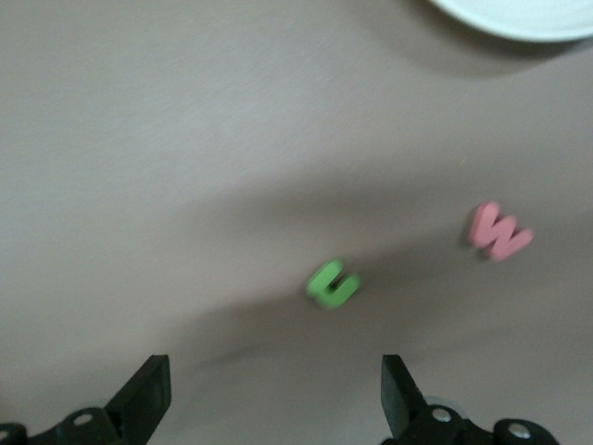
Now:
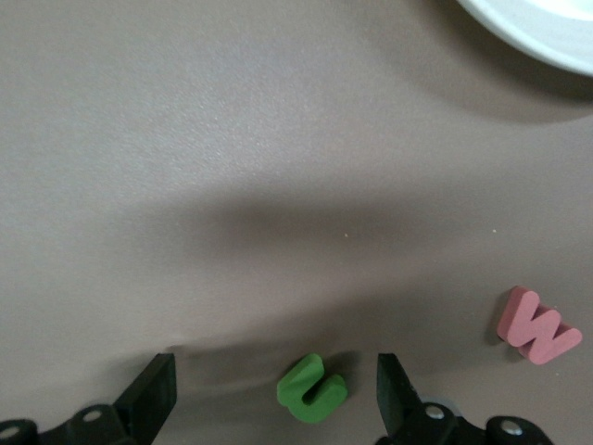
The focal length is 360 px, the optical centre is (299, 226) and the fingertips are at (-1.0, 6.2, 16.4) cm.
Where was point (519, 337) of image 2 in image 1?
[483, 241]
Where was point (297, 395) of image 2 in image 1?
[323, 285]
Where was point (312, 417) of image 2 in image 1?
[335, 301]
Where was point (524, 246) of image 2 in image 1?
[487, 170]
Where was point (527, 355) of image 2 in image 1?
[490, 254]
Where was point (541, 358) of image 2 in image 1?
[501, 255]
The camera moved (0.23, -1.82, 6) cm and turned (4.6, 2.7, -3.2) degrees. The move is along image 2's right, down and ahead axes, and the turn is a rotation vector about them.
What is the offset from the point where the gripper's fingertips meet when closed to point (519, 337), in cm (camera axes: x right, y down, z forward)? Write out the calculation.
Same point in image 1: (483, 241)
Lens distortion: small
Without the rotation = (483, 241) rotated by (-4.6, -2.7, 3.2) degrees = (461, 279)
Disparity in x = 461 − 519 = -58 px
Pixels from centre = 461 − 299 = 162 px
Depth = (focal length × move right − pixels from centre × move ahead) / disparity = (360 × 0.23 − 162 × 6) / (-58) = (82.8 − 972) / (-58) = -889.2 / (-58) = 15.3 cm
Right of the camera ≈ 9.5 cm
Down from the camera ≈ 4.8 cm
From the fingertips = (right, down, depth) − fingertips = (9.5, 4.8, 15.3) − (-1.0, 6.2, 16.4) = (10.5, -1.4, -1.1) cm
Between the fingers? no
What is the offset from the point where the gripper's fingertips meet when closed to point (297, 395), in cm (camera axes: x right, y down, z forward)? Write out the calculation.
Same point in image 1: (323, 285)
Lens distortion: small
Without the rotation = (323, 285) rotated by (-4.6, -2.7, 3.2) degrees = (302, 316)
Disparity in y = 316 − 395 = -79 px
Pixels from centre = 316 − 226 = 90 px
Depth = (focal length × move down − pixels from centre × move ahead) / disparity = (360 × (-1.82) − 90 × 6) / (-79) = (-655.2 − 540) / (-79) = -1195.2 / (-79) = 15.1 cm
Right of the camera = (x − centre x) × depth / focal length = (297 − 299) × 15.1 / 360 = -0.1 cm
Down from the camera = (y − centre y) × depth / focal length = (395 − 226) × 15.1 / 360 = 7.1 cm
From the fingertips = (right, down, depth) − fingertips = (-0.1, 7.1, 15.1) − (-1.0, 6.2, 16.4) = (0.9, 0.9, -1.3) cm
Between the fingers? yes
